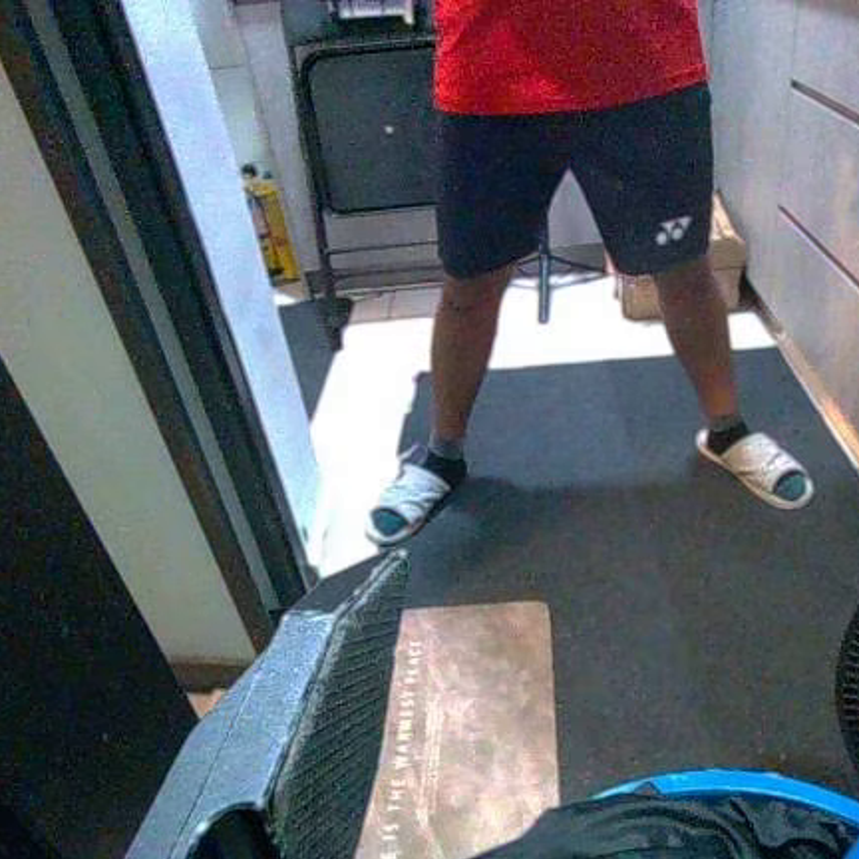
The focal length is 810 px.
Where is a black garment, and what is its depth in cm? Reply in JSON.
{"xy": [496, 227], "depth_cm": 113.6}
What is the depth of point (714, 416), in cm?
138.6
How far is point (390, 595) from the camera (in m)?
0.105
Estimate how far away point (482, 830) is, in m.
0.928
